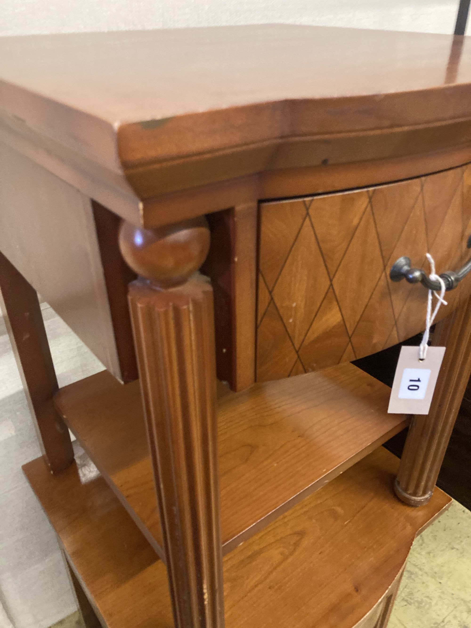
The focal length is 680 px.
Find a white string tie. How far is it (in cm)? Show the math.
Position in the image: (429, 307)
Endpoints: (424, 358), (432, 258)
Size in pixels = sqrt((432 - 424)**2 + (358 - 258)**2) = 100 px
Physical size ~ 7.4 cm
Depth = focal length * physical size / size in pixels = 680 * 7.4 / 100 = 50.3 cm
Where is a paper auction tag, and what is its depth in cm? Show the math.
Position in the image: (415, 380)
Endpoints: (402, 414), (428, 346)
Size in pixels = sqrt((428 - 402)**2 + (414 - 346)**2) = 73 px
Physical size ~ 6.0 cm
Depth = focal length * physical size / size in pixels = 680 * 6.0 / 73 = 55.9 cm
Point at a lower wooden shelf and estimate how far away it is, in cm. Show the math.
Position in the image: (250, 441)
Endpoints: (87, 451), (406, 423)
Size in pixels = sqrt((406 - 87)**2 + (451 - 423)**2) = 320 px
Physical size ~ 31.0 cm
Depth = focal length * physical size / size in pixels = 680 * 31.0 / 320 = 65.9 cm
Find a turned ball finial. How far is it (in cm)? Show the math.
Position in the image: (166, 250)
Endpoints: (121, 253), (208, 247)
Size in pixels = sqrt((208 - 121)**2 + (253 - 247)**2) = 87 px
Physical size ~ 4.6 cm
Depth = focal length * physical size / size in pixels = 680 * 4.6 / 87 = 36.0 cm
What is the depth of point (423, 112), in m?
0.381
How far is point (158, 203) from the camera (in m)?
0.341
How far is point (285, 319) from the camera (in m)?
0.431
